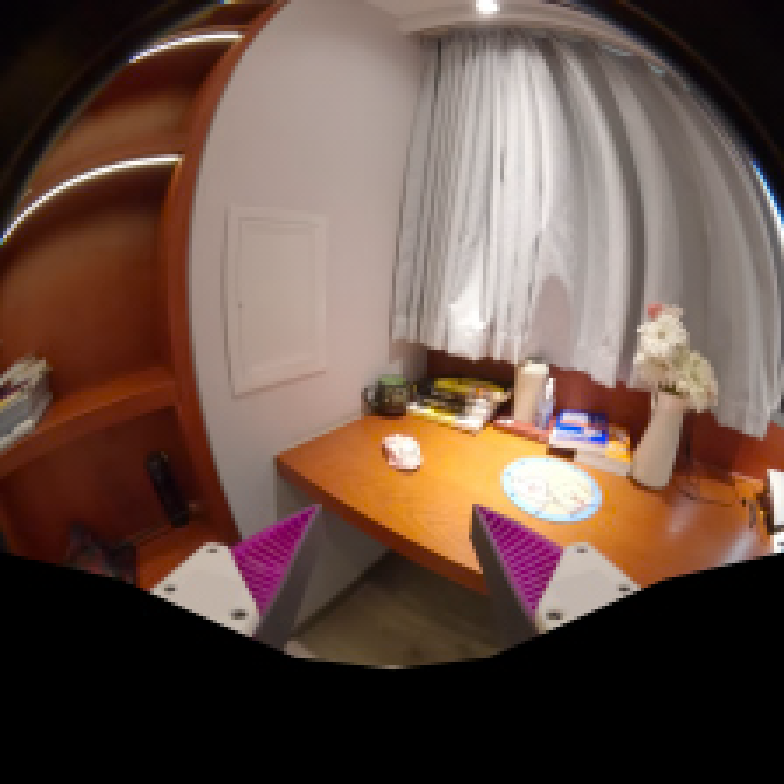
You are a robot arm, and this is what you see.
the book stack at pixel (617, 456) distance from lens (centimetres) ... 54.7
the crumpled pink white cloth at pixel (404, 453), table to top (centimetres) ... 3.9
